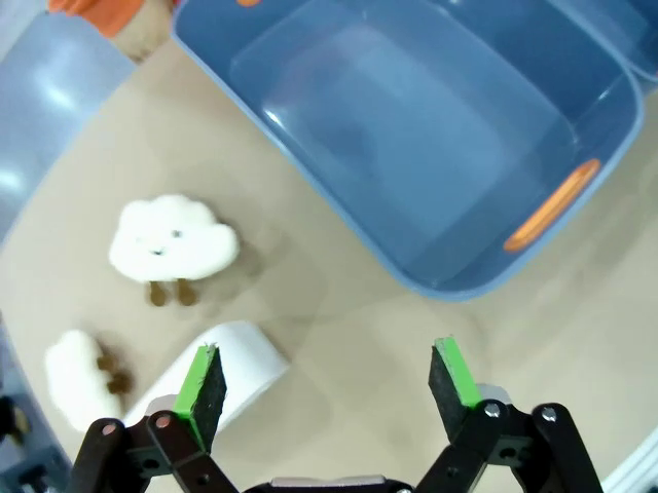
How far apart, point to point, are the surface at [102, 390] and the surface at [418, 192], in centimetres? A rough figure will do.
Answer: 31 centimetres.
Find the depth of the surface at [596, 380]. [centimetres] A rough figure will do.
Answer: 23 centimetres.
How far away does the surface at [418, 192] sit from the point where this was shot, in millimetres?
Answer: 261 millimetres.
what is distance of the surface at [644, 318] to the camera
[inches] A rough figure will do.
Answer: 9 inches.
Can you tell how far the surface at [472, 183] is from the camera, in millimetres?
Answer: 254 millimetres.
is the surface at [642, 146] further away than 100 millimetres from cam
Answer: Yes.
